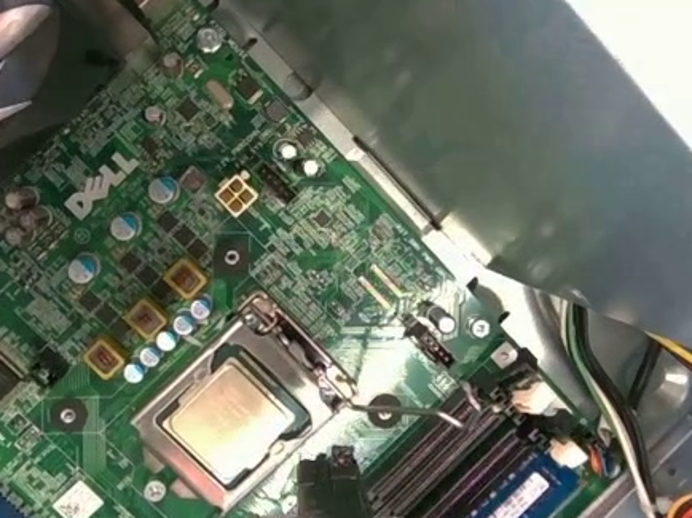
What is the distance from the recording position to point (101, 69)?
134 mm

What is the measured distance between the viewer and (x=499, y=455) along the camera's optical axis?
224mm

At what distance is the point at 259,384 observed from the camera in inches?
8.23

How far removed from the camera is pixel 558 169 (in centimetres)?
10.7

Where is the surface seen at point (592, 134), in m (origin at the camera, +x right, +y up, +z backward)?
(0.034, 0.017, -0.089)

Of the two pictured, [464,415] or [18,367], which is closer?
[18,367]

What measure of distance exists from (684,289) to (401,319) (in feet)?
0.396

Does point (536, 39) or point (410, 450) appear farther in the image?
point (410, 450)

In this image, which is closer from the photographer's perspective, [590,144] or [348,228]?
[590,144]

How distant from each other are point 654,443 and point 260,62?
207 millimetres

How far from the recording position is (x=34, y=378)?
0.655 ft

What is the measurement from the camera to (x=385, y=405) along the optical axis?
0.733ft

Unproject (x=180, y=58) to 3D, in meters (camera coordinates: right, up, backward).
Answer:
(-0.053, 0.064, -0.194)

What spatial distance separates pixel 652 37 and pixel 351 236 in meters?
0.147

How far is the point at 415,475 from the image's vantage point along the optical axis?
225 mm

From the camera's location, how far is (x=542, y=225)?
0.137 metres

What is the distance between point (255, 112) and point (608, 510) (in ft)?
0.647

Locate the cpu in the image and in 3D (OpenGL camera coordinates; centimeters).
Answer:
[235, 416], at (-3.7, -5.2, -20.8)
